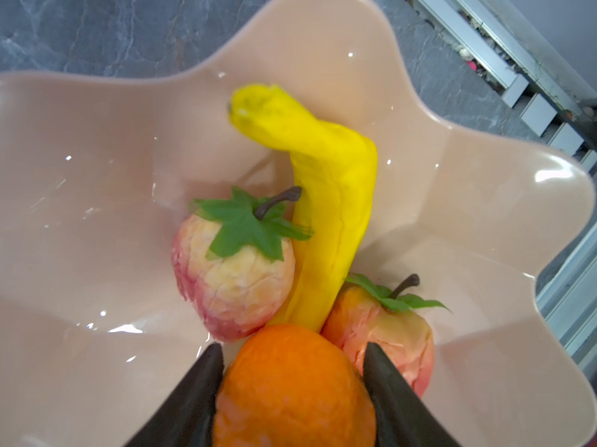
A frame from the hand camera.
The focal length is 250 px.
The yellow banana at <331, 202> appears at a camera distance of 9 centimetres.
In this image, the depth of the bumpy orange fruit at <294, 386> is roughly 7 centimetres.
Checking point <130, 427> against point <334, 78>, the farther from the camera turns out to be point <130, 427>.
